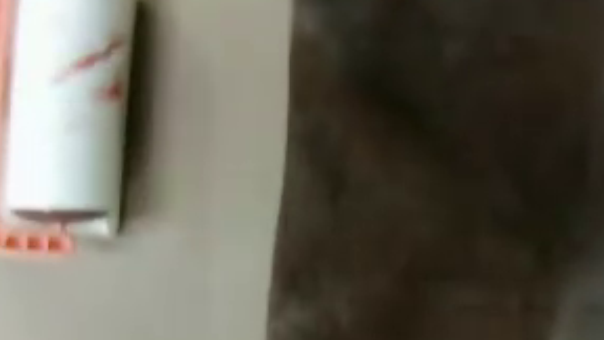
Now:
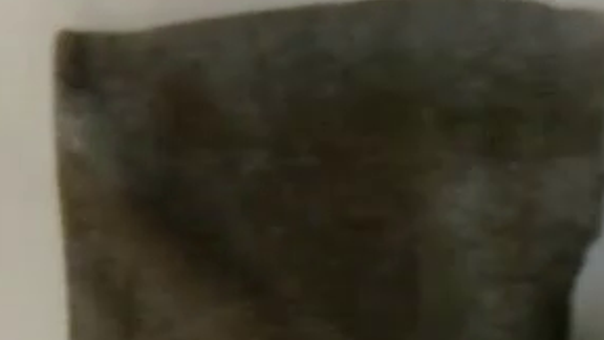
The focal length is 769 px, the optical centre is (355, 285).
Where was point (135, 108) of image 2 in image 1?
[359, 4]
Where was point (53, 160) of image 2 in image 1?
[285, 53]
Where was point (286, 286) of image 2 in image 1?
[474, 153]
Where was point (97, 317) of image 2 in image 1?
[307, 181]
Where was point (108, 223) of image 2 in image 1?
[326, 99]
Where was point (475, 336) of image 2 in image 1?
out of view
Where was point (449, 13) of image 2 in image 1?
out of view
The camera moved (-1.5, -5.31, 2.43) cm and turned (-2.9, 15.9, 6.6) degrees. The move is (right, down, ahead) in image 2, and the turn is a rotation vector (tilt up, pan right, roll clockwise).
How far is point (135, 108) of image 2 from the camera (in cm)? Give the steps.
Match in image 1: (359, 4)
Lens distortion: too large to triangulate
Depth: about 21.3 cm
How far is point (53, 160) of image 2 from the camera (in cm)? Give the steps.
Match in image 1: (285, 53)
Lens distortion: too large to triangulate
Depth: about 23.4 cm
